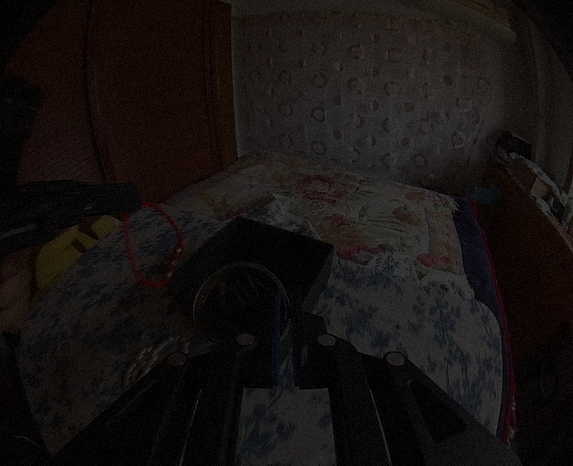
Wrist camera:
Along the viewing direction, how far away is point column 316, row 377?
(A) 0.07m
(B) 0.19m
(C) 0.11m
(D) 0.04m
(A)
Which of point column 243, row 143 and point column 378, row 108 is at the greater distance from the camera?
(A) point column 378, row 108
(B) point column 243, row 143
(B)
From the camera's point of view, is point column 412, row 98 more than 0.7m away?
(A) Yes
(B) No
(A)
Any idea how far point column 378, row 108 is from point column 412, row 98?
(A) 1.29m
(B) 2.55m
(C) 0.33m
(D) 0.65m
(C)
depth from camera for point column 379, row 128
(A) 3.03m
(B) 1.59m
(B)
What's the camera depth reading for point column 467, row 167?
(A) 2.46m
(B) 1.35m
(B)
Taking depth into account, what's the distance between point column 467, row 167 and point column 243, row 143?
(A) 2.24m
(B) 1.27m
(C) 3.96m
(A)
